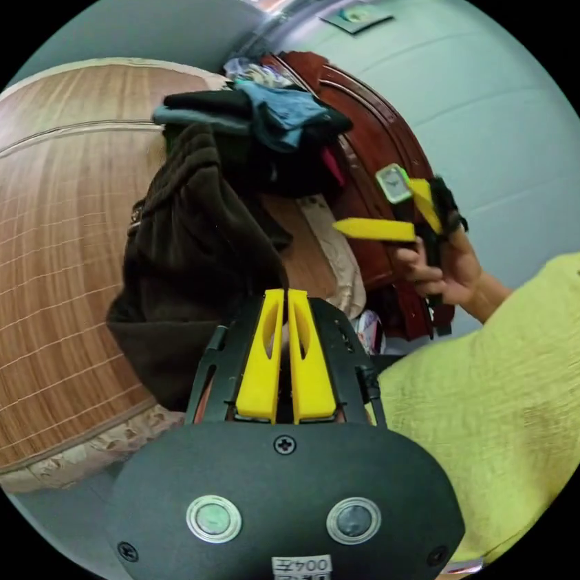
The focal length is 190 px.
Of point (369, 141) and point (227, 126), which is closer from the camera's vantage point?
point (227, 126)

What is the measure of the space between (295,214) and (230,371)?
741 mm

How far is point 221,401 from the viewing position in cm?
6.1

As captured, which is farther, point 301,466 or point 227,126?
point 227,126

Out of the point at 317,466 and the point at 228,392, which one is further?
the point at 228,392

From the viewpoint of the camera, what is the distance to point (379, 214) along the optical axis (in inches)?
31.36

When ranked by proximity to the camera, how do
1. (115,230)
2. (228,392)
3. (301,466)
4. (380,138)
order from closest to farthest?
(301,466) < (228,392) < (115,230) < (380,138)

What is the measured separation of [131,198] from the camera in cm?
31.1

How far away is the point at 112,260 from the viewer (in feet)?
0.888

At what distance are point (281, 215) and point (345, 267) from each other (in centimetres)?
34.1

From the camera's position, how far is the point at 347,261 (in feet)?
2.638

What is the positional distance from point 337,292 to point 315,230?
0.908 ft

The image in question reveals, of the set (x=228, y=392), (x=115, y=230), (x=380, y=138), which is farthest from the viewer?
(x=380, y=138)

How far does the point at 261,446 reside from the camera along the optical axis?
44 mm

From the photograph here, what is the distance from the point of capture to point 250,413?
6.0 cm

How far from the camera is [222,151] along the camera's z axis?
0.386 meters

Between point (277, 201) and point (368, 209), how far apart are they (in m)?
0.430

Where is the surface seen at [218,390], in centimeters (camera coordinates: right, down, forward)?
(-2.7, 3.8, 6.4)

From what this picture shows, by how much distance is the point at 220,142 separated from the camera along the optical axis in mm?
368

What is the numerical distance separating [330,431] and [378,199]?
0.944 metres

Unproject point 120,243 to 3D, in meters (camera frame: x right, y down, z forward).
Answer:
(-0.333, -0.093, 0.285)

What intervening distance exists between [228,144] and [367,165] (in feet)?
2.256

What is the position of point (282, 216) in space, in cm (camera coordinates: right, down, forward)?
(-2.6, -26.7, 67.5)
